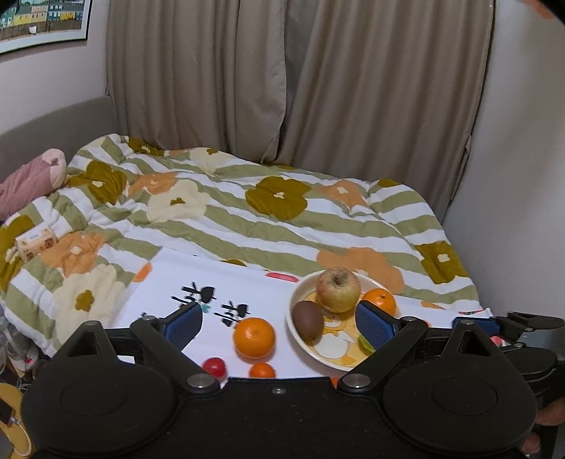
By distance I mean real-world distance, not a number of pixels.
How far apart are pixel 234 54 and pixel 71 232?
1.079m

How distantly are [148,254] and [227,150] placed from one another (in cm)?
83.5

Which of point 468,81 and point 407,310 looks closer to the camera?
point 407,310

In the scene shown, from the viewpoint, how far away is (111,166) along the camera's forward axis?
1.032m

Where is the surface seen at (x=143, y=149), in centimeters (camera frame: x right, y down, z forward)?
(-77.8, -55.4, 131.0)

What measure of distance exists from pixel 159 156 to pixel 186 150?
172mm

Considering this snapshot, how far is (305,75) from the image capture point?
105.6cm

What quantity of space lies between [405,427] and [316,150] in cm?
140.6

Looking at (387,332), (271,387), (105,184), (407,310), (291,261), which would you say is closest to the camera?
(271,387)

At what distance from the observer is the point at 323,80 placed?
111.5 cm

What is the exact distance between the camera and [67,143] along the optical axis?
3.040 feet

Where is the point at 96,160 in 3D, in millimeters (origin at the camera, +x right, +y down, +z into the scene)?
(-878, -409, 998)

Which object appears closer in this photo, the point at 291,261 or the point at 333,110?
the point at 291,261

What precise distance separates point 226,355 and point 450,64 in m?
1.532

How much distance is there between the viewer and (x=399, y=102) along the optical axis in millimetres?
1095

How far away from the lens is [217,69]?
1.127 meters

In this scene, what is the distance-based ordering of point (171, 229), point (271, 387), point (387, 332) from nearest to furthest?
point (271, 387)
point (387, 332)
point (171, 229)

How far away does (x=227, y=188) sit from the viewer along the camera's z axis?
1076 mm

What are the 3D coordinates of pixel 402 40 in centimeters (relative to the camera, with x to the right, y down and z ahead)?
(61.2, -101.2, 89.7)

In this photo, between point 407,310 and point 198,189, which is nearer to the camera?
point 407,310

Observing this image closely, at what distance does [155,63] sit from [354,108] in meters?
1.133

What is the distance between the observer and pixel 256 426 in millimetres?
47

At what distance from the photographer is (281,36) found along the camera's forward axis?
906mm
